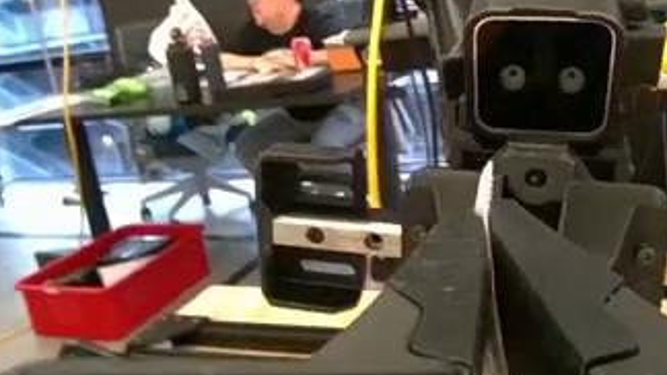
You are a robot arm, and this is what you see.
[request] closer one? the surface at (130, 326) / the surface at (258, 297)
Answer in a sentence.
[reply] Between the surface at (130, 326) and the surface at (258, 297), the lens is nearest to the surface at (258, 297).
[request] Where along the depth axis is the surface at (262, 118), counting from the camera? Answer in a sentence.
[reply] The camera sees the surface at (262, 118) at a depth of 272 centimetres.
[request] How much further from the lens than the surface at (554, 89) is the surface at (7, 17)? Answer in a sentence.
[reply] With the surface at (554, 89) set to zero depth, the surface at (7, 17) sits at 367 centimetres.
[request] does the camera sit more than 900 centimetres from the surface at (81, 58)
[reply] no
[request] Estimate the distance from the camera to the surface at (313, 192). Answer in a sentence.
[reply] Relative to the camera, the surface at (313, 192) sits at a depth of 23 centimetres.
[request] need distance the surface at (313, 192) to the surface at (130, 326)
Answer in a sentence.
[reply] The segment joining the surface at (313, 192) and the surface at (130, 326) has a length of 230 centimetres.
